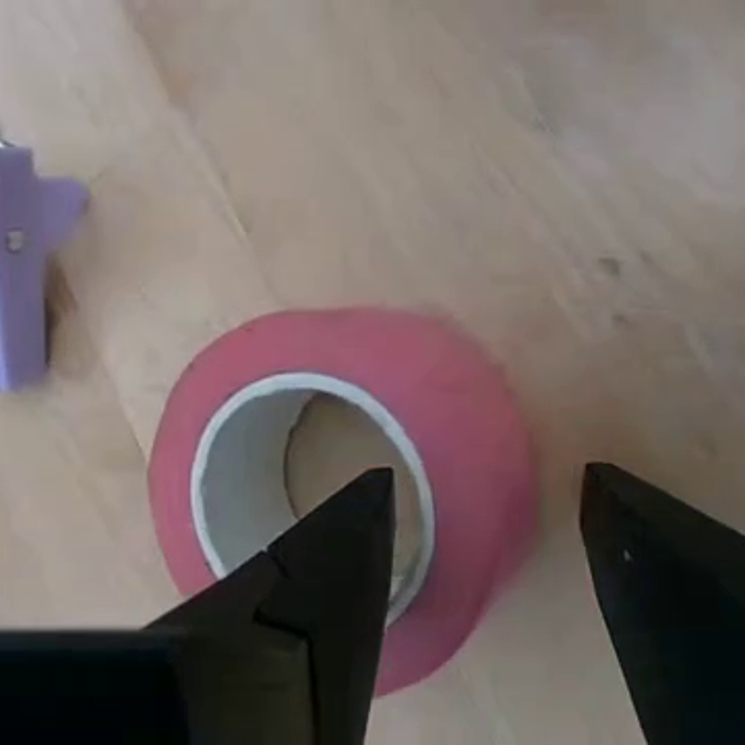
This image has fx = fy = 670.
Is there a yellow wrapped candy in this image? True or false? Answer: False
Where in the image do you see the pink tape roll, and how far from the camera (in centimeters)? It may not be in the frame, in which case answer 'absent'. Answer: (479, 466), 10cm
